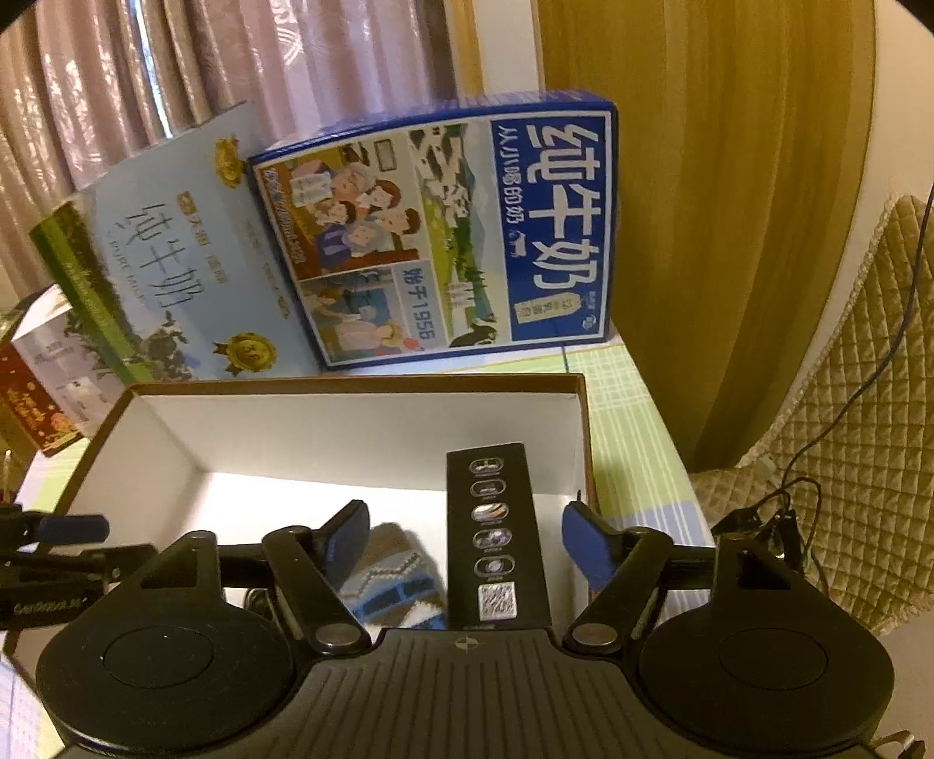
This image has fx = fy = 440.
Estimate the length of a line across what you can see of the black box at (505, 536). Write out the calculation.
Actual span ~ 4.2 cm
Endpoints: (447, 538), (538, 535)
Span in pixels = sqrt((538 - 447)**2 + (538 - 535)**2) = 91 px
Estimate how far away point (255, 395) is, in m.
0.255
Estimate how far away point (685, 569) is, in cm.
8.1
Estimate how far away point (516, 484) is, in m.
0.217
